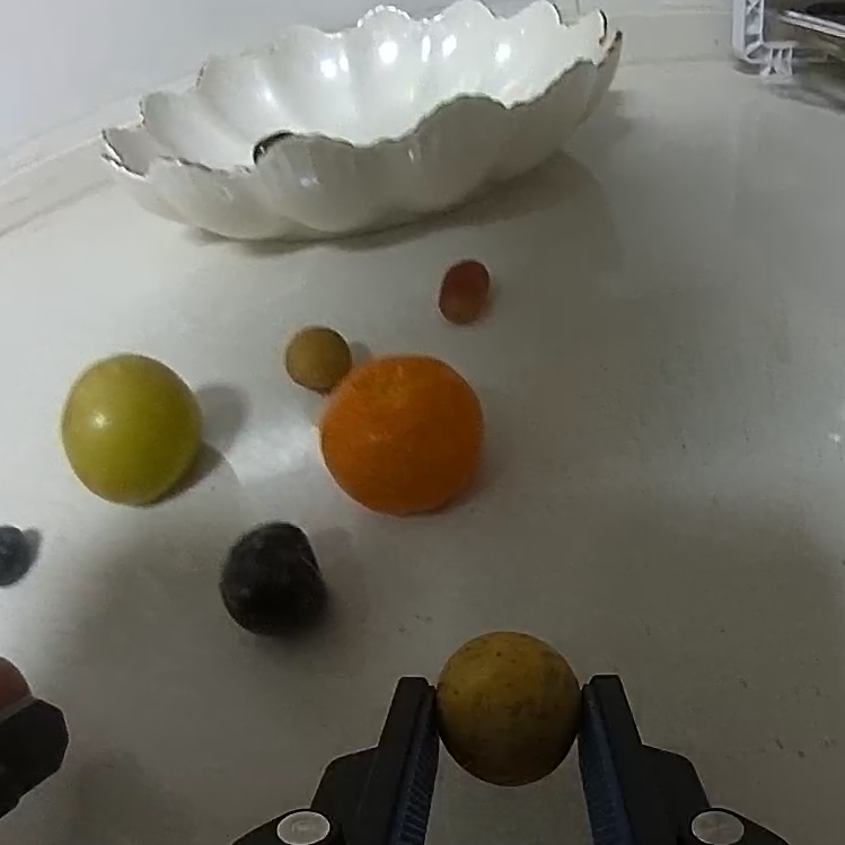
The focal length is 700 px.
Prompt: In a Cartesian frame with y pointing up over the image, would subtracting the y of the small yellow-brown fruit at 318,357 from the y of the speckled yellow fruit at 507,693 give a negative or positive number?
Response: negative

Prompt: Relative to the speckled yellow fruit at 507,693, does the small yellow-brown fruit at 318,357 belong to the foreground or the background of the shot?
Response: the background

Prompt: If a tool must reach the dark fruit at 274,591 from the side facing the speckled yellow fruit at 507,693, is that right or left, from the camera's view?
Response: right

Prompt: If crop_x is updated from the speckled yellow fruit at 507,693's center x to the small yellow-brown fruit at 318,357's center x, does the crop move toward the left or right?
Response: left

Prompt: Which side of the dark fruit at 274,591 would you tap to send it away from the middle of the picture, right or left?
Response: right

